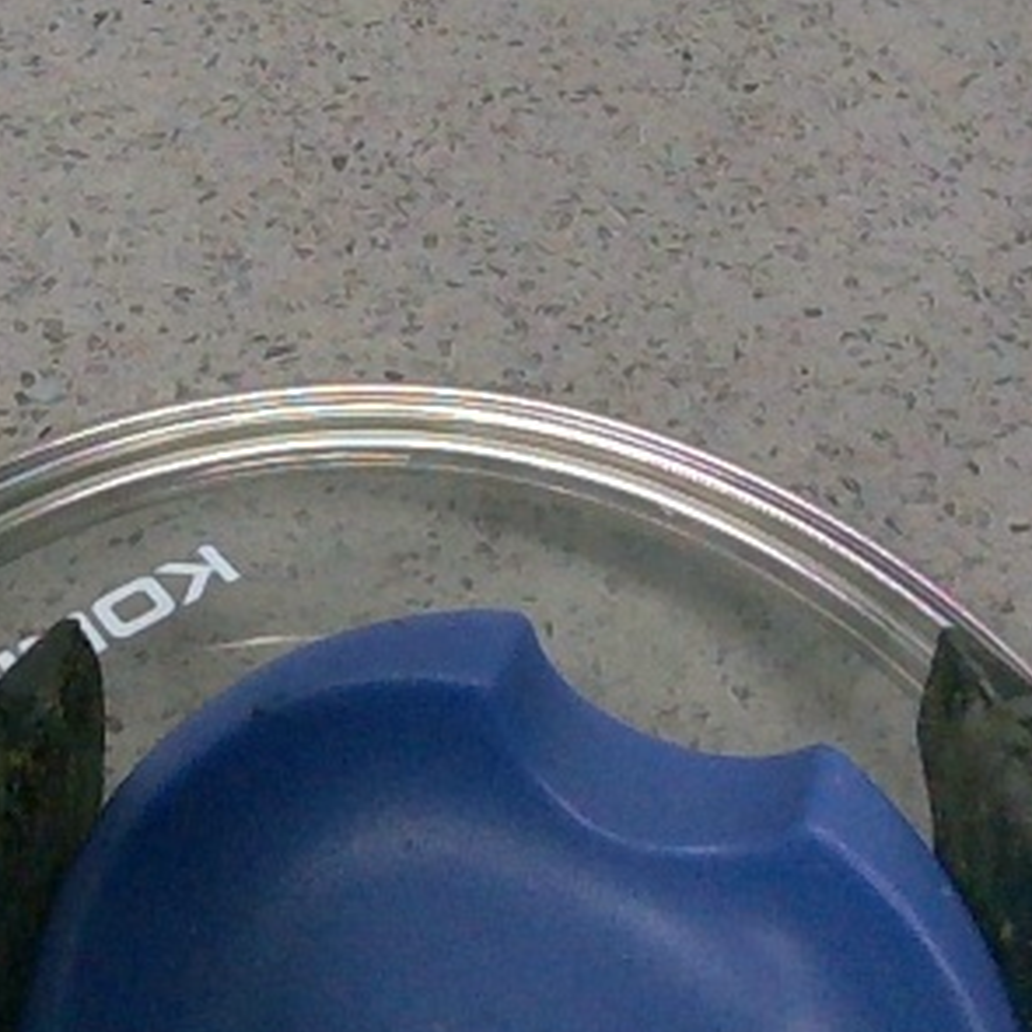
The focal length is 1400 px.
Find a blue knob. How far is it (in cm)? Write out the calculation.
Location: (512, 970)
Endpoints: (50, 928), (970, 928)
Span in the image = 970 - 50 = 920 px
Actual span ≈ 5.4 cm
Depth = focal length * actual span / span in the image = 1400 * 5.4 / 920 = 8.2 cm
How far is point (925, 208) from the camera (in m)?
0.232
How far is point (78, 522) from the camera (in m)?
0.152
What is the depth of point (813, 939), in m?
0.084
